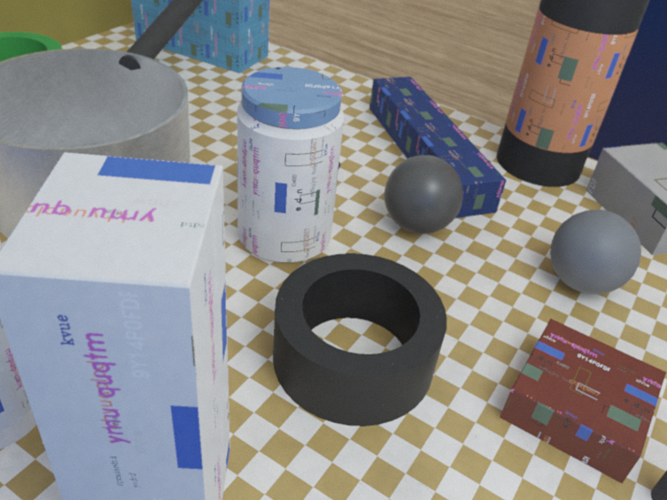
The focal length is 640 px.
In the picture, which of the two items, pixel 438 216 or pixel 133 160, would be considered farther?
pixel 438 216

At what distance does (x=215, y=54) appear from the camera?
769 mm

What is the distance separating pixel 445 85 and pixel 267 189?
2.375 meters

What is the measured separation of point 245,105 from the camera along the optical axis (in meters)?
0.441

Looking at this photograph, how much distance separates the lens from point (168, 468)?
26.4 centimetres

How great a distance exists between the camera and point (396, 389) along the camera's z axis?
1.258 feet

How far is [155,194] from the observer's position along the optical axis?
234 millimetres

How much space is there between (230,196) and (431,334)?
253mm

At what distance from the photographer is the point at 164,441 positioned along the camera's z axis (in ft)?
0.827

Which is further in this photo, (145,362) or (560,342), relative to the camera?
(560,342)

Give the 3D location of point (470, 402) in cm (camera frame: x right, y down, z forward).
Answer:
(9.0, 10.0, 42.2)

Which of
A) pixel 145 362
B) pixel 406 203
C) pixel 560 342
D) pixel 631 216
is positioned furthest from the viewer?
pixel 631 216

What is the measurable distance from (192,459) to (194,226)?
0.101m

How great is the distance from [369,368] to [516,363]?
13.3cm

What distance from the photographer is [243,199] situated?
0.487 m

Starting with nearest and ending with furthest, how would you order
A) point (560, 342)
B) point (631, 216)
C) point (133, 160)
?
point (133, 160), point (560, 342), point (631, 216)

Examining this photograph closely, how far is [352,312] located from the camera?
18.41 inches

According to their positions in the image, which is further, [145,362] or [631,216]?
[631,216]

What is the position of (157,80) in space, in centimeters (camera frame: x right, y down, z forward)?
(-15.5, -14.9, 56.5)

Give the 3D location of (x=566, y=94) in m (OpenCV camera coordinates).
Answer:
(0.209, -0.140, 0.573)

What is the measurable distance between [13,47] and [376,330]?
1.678 ft

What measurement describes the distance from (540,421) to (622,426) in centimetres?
4.6

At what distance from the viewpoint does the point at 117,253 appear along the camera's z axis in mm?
208
